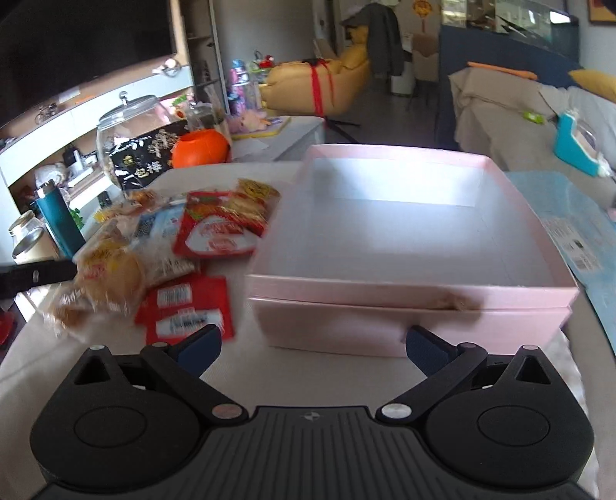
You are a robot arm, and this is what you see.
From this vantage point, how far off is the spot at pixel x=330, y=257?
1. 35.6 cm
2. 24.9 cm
2
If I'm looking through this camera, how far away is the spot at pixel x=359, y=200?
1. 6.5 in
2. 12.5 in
2
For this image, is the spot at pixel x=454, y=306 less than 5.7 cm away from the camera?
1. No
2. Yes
1
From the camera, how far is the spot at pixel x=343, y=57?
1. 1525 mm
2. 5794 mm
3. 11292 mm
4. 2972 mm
1
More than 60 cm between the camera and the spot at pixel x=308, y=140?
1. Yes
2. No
1
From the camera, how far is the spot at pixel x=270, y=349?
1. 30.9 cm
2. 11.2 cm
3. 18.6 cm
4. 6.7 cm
3
